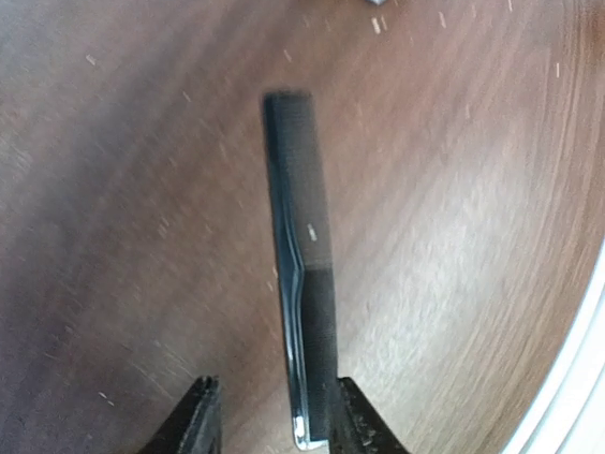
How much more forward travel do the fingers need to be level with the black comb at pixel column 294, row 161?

Approximately 3.9 in

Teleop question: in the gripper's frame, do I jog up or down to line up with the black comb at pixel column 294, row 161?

Up

